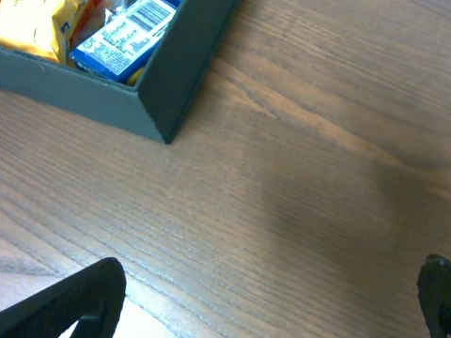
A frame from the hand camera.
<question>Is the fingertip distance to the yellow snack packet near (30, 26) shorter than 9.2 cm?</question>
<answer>No.</answer>
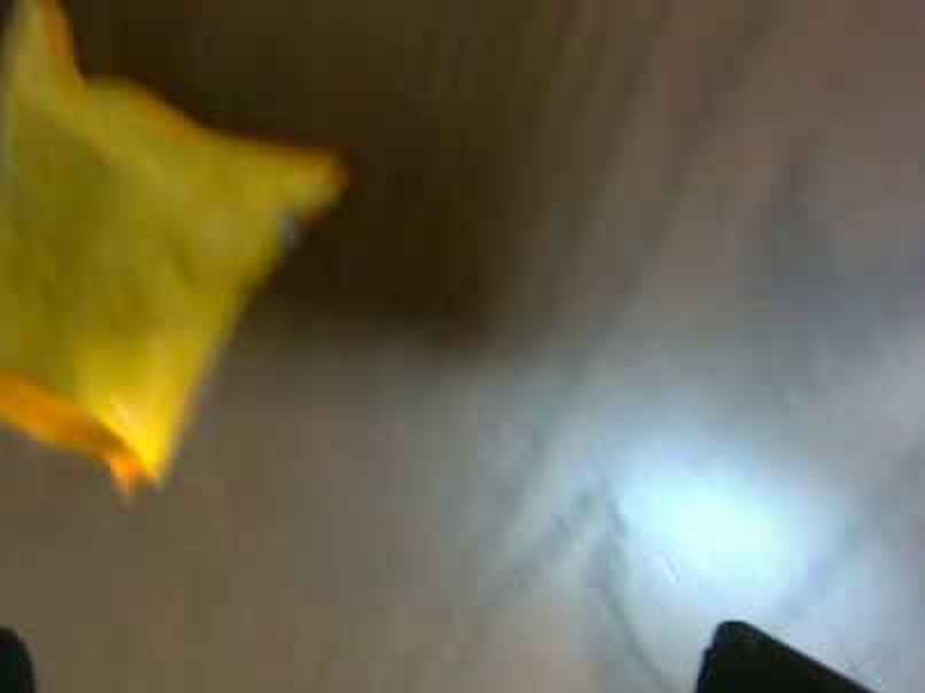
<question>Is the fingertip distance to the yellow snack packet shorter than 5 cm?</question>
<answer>No.</answer>
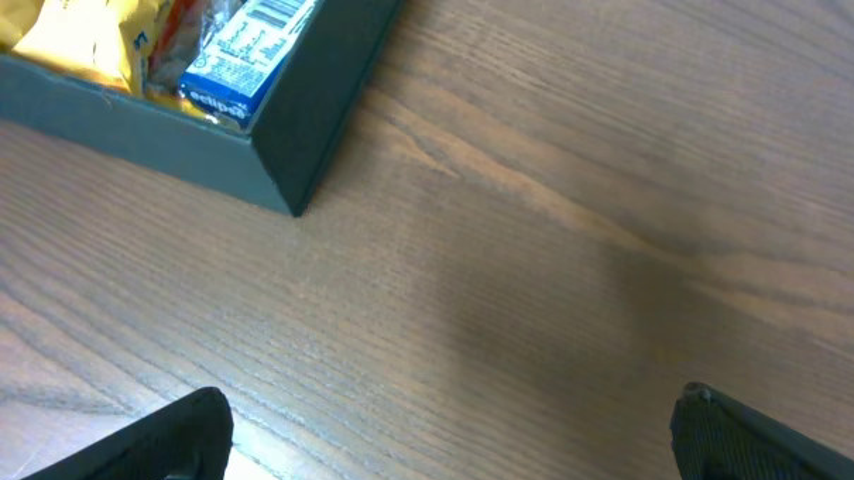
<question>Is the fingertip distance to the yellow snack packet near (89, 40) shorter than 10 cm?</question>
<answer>No.</answer>
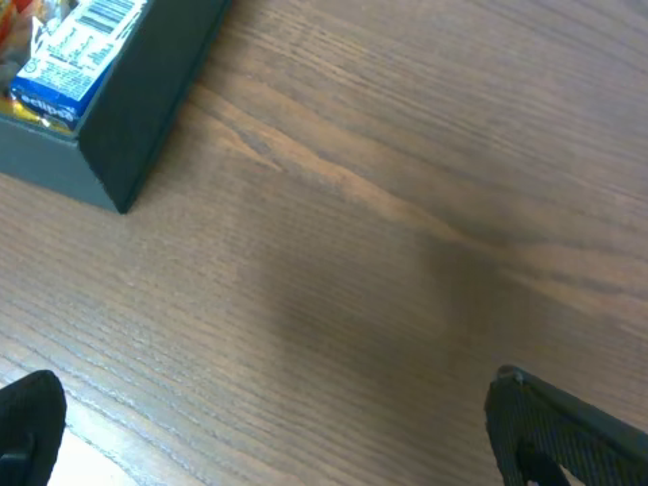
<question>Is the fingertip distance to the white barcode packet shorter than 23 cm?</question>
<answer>Yes.</answer>
